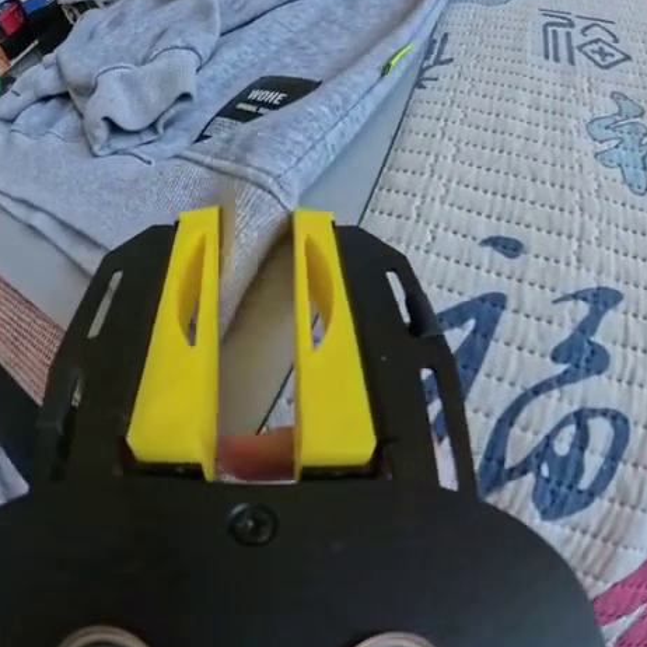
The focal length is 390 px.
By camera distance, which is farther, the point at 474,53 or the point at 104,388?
the point at 474,53

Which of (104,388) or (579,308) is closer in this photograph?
(104,388)

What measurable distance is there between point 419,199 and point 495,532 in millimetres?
172

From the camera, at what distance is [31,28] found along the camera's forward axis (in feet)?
4.937

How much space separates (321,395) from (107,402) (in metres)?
0.039

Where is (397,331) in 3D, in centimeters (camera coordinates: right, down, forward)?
(1.6, 0.2, 8.5)

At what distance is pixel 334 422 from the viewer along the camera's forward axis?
0.070 m

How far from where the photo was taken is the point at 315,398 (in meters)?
0.073

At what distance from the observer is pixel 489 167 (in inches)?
7.85

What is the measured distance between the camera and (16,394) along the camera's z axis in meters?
0.238

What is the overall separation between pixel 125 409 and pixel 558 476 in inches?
6.28

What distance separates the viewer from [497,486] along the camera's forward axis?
0.503 feet

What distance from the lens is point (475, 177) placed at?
0.650 ft

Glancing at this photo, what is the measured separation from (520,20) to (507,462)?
323 mm

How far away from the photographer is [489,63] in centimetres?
22.8

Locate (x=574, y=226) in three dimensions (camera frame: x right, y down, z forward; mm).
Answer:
(130, -41, 179)

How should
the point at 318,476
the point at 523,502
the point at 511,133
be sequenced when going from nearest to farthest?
the point at 318,476 < the point at 523,502 < the point at 511,133

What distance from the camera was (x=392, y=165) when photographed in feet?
0.678

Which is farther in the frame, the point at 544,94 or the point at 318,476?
the point at 544,94

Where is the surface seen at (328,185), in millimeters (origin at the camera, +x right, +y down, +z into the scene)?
(4, -74, 205)

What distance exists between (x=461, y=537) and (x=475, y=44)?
312mm

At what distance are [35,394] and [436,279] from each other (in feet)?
0.859

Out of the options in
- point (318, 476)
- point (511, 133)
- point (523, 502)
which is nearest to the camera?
point (318, 476)
